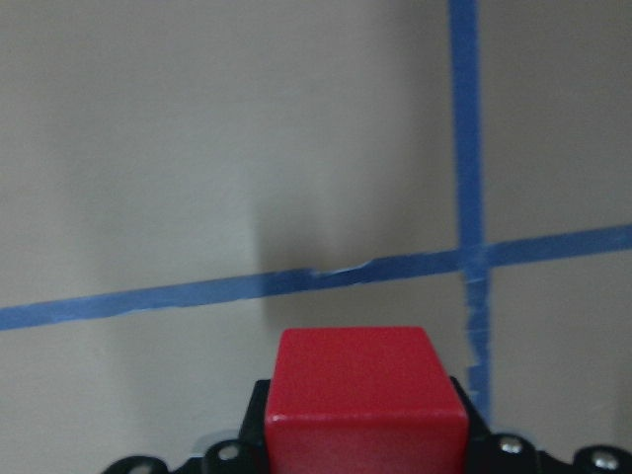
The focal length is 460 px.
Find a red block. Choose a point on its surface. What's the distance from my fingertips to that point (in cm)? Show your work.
Where the fingertips would meet: at (354, 403), depth ~ 16.0 cm
Red block: at (362, 399), depth ~ 11.8 cm
Forward = object depth - fingertip depth = 11.8 - 16.0 = -4.2 cm
Right of the fingertips ~ -0.1 cm
Down from the fingertips ~ -1.6 cm
Straight-line distance = sqrt(forward**2 + right**2 + down**2) = sqrt((-4.2)**2 + (-0.1)**2 + (-1.6)**2) = 4.5 cm
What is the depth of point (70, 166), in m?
0.18
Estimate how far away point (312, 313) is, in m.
0.19
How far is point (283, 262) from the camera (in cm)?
18.5
